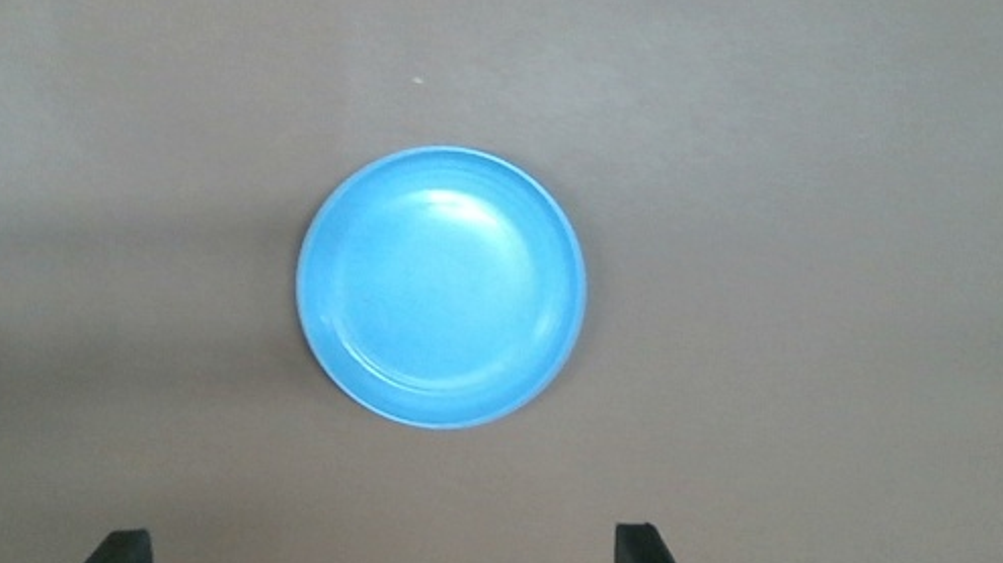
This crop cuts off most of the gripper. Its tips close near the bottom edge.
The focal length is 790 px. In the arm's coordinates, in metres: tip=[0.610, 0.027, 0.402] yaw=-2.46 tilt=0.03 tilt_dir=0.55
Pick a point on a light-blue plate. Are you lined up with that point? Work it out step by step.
Light-blue plate: at (442, 266)
Where the gripper would land: (430, 276)
Offset right in the image: about 0.008 m
Offset up in the image: about 0.007 m
Image right, in the arm's axes = (cos(yaw), sin(yaw)) = (cos(-2.46), sin(-2.46)) = (-0.777, -0.630)
Image up, in the arm's axes = (-sin(yaw), cos(yaw)) = (0.630, -0.777)
Move = offset right * image right + offset up * image up = 0.008 * (-0.777, -0.630) + 0.007 * (0.630, -0.777) = (-0.002, -0.010) m
Target = tip + move = (0.610, 0.027) + (-0.002, -0.010) = (0.608, 0.017) m
Length of the move = sqrt((-0.002)^2 + (-0.010)^2) = 0.010 m
Lined up (within 0.02 m)? 0.010 < 0.02, so yes
